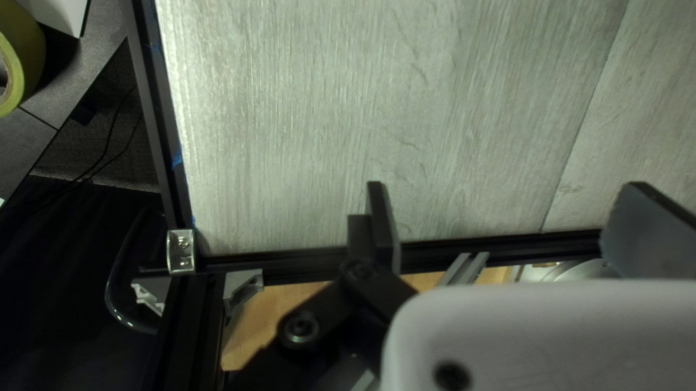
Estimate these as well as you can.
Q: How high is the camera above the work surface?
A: 0.260 m
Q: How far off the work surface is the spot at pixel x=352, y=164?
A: 0.000 m
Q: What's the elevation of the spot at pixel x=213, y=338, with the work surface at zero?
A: 0.076 m
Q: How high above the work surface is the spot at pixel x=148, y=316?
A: 0.026 m
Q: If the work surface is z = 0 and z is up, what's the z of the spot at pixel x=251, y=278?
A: 0.026 m
